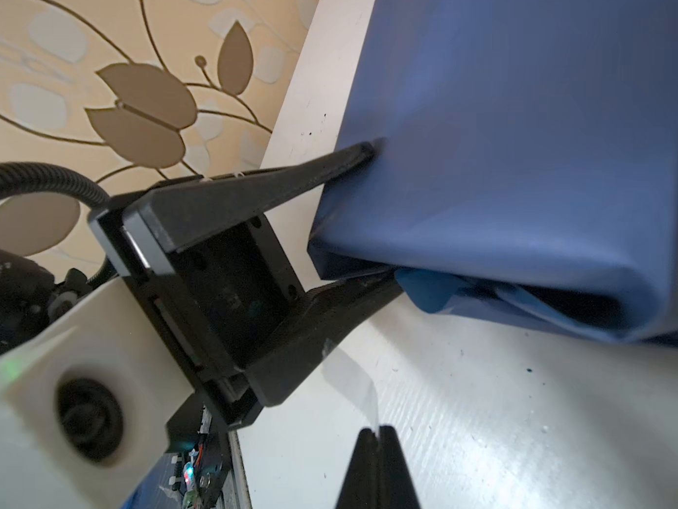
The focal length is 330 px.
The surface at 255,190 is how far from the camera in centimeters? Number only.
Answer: 12.4
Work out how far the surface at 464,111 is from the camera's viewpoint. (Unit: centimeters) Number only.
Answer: 8.6
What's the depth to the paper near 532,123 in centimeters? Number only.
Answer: 6.5
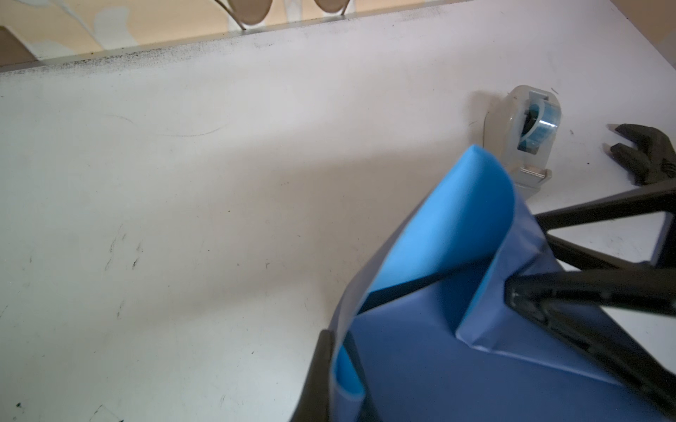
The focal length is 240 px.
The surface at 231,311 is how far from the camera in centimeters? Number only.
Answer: 22.2
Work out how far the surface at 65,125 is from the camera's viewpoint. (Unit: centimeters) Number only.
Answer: 27.7
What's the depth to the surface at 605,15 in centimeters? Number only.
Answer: 40.7
